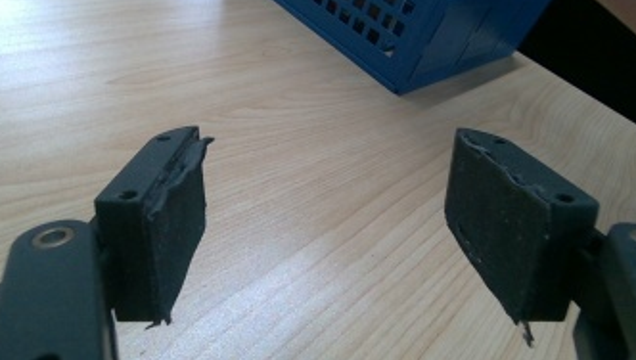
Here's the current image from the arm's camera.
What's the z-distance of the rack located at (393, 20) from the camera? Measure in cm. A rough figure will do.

Around 33cm

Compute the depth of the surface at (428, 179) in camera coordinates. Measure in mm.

Around 285mm

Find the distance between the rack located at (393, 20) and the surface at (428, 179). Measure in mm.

Around 136mm

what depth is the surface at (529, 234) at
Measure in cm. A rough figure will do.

Around 8cm

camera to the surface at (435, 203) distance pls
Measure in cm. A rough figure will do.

Around 27cm

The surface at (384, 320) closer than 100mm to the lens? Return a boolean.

False

